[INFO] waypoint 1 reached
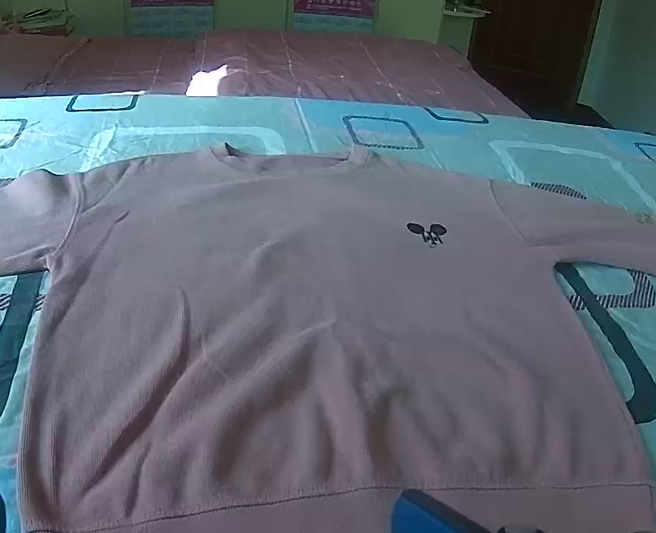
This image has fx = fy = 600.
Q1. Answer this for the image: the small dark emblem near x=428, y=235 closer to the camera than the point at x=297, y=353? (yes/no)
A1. No

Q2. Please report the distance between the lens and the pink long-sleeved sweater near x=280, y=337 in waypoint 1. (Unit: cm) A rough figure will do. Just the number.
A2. 49

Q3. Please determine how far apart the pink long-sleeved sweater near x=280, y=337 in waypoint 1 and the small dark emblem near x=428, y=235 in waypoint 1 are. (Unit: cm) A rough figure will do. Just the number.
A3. 25

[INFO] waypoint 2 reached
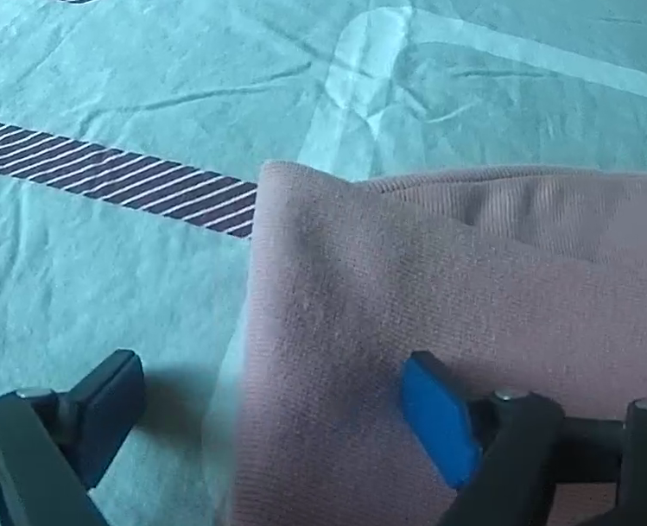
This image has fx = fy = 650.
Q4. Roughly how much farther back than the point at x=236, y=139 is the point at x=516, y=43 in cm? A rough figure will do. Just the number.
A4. 7

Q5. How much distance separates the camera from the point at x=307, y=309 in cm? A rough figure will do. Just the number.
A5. 17

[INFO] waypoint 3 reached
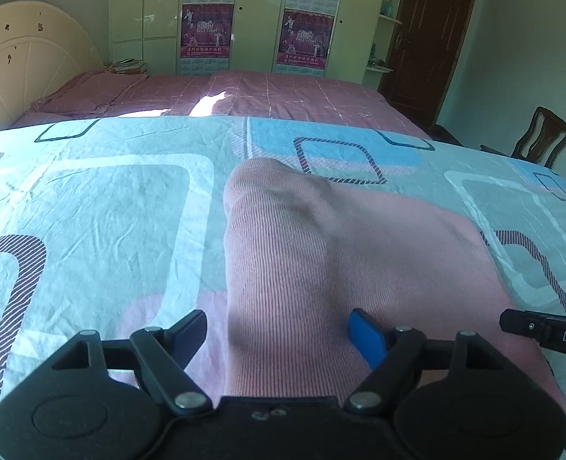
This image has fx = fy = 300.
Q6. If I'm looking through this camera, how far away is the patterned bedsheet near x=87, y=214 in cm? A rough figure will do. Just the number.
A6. 25

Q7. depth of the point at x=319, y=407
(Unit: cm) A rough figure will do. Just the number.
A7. 6

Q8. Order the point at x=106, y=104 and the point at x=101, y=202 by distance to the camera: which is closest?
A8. point at x=101, y=202

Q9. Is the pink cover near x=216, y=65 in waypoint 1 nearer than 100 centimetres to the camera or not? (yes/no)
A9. No

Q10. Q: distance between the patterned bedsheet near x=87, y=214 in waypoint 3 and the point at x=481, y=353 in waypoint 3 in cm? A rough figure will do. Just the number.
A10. 31

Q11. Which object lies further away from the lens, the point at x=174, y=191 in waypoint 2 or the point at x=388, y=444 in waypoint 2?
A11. point at x=174, y=191 in waypoint 2

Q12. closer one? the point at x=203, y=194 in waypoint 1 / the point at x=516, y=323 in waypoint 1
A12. point at x=516, y=323 in waypoint 1

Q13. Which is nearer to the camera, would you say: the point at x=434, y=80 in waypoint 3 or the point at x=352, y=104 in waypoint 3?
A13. point at x=352, y=104 in waypoint 3

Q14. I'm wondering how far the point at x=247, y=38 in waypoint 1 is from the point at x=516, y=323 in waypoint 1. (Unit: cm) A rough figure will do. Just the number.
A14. 186

